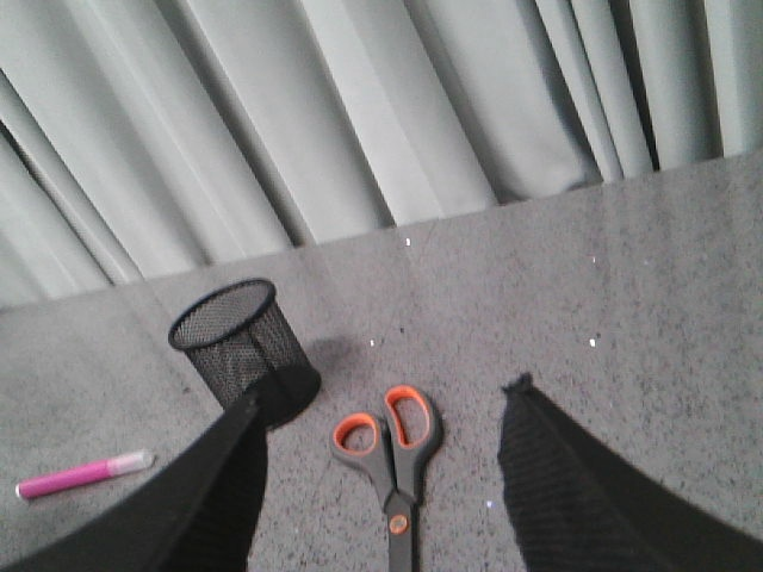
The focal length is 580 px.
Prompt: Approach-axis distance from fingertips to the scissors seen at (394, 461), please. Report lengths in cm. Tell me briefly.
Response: 21.2 centimetres or so.

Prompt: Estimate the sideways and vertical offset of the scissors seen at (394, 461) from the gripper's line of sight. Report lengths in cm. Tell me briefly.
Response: Adjust 0.8 centimetres right and 17.5 centimetres down.

